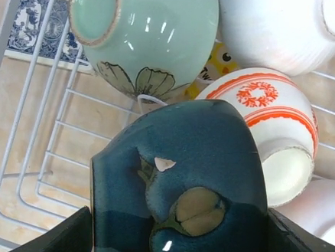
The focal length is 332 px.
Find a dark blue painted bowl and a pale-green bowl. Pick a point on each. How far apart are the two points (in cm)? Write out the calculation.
Dark blue painted bowl: pixel (177, 212), depth ≈ 12.3 cm
Pale-green bowl: pixel (147, 29), depth ≈ 21.4 cm
Offset in the image plane ≈ 11.0 cm
Depth offset = 21.4 − 12.3 = 9.1 cm
Total distance = √(offset in the image plane² + depth offset²) = √(11.0² + 9.1²) = 14.3 cm
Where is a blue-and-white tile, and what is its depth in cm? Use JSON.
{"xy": [40, 29], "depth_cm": 30.6}
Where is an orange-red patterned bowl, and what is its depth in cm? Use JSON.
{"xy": [270, 128], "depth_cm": 21.3}
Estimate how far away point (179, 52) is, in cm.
22.5
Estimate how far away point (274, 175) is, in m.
0.217
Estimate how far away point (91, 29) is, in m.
0.218
